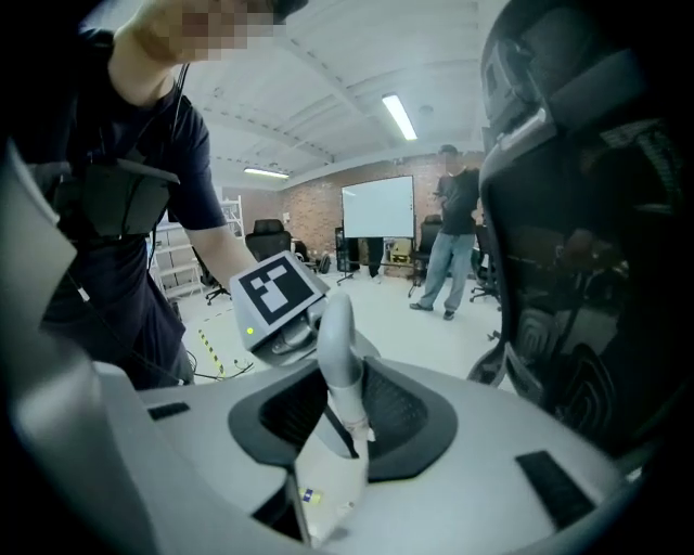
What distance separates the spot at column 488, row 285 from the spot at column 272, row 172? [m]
4.922

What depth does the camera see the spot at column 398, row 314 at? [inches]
74.2

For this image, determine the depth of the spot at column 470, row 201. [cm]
120.2

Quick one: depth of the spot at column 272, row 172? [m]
3.512

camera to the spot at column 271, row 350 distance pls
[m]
0.140

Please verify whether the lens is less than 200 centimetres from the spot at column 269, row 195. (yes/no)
no

